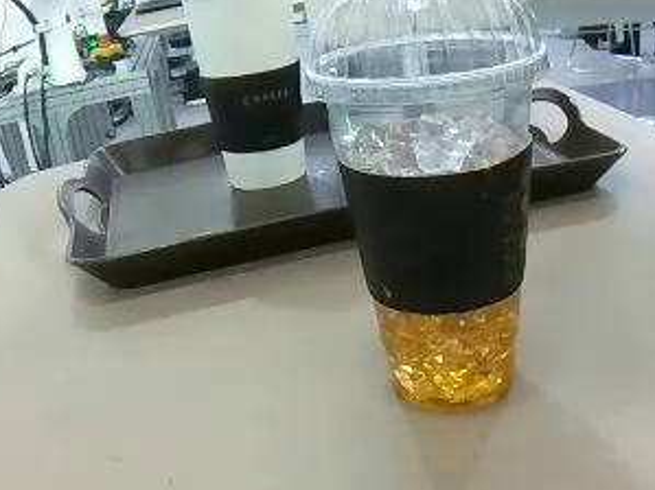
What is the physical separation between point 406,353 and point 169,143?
45.6 centimetres

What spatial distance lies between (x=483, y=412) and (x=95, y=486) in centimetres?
16.8

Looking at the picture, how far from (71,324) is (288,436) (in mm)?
192

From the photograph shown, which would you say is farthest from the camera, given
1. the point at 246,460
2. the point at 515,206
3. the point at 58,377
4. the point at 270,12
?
the point at 270,12

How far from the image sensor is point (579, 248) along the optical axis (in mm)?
458

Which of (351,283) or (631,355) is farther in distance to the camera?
(351,283)

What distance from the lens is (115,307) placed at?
47.1cm

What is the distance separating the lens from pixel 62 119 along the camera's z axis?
2.193 meters

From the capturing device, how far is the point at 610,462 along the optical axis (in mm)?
284

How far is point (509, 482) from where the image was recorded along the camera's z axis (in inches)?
11.16

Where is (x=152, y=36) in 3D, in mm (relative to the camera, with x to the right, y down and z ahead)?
(-532, -641, 2326)

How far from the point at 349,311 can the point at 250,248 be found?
9.6 centimetres

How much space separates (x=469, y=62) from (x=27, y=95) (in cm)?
206.4

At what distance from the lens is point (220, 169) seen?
26.81 inches

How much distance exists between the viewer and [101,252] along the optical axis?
53.9 centimetres

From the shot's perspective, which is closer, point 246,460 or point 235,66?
point 246,460

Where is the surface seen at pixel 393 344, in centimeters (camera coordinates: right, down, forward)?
(2.7, 4.1, 32.8)

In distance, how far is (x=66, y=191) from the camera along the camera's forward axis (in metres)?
0.567

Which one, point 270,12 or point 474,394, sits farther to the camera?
point 270,12

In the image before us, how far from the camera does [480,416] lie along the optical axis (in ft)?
1.061

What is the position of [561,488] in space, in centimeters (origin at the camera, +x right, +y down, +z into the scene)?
(8.7, 8.9, 27.5)

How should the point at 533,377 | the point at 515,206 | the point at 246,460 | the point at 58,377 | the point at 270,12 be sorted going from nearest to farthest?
the point at 515,206 < the point at 246,460 < the point at 533,377 < the point at 58,377 < the point at 270,12

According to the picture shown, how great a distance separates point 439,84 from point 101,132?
2198mm
